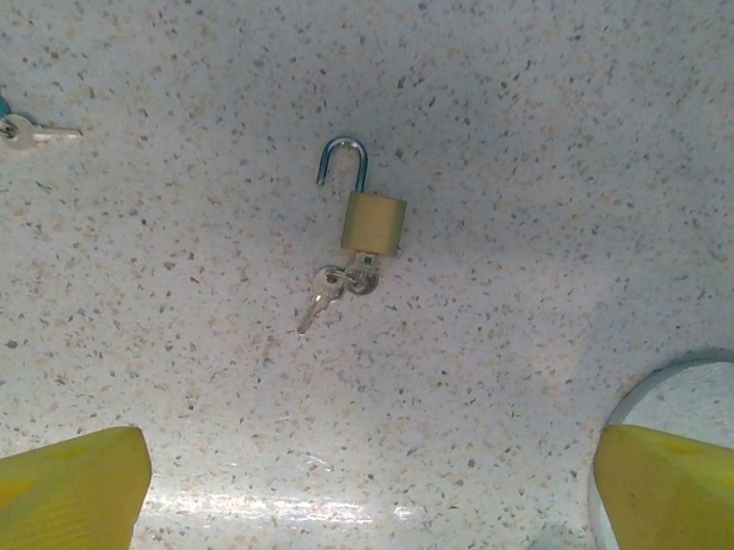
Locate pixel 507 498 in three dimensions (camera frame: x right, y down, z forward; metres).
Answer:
(0.065, 0.104, 0.216)

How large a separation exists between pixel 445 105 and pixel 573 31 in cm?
7.2

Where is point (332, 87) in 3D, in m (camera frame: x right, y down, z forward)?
(-0.015, -0.082, 0.205)

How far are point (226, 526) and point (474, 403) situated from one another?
0.400 feet

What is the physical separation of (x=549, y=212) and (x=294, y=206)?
0.117 m

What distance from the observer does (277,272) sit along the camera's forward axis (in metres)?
0.203

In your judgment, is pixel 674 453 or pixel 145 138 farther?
pixel 145 138

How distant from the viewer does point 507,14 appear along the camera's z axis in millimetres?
214

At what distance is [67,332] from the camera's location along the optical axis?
7.58 inches

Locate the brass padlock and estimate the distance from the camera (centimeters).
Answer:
(371,222), 19.7 centimeters

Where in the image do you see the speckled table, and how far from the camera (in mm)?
[555, 129], 217 mm

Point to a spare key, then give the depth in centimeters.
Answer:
[318,308], 20.5 centimeters

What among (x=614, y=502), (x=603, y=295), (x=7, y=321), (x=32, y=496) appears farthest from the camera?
(x=603, y=295)

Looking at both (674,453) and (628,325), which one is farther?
(628,325)

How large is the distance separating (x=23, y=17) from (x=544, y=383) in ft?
0.902

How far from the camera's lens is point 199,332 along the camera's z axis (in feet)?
0.653

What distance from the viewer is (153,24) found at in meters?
0.196

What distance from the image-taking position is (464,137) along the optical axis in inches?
8.35

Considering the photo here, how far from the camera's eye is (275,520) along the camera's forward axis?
0.666 feet

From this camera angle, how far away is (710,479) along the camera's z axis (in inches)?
2.67
